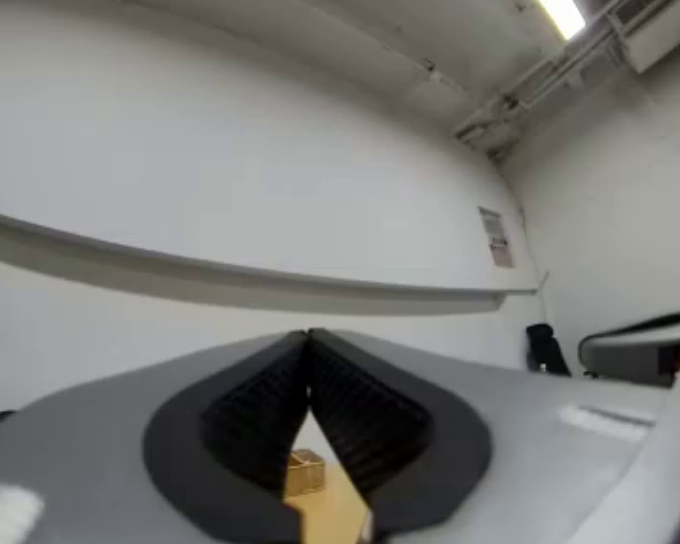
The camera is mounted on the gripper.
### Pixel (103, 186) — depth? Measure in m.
0.848 m

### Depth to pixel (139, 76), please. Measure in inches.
38.8 in

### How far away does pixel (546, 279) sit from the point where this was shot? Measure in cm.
265.2 cm

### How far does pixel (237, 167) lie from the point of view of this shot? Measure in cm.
121.3 cm

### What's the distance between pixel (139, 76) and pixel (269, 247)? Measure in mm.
1121 mm

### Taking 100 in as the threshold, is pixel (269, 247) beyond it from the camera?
no

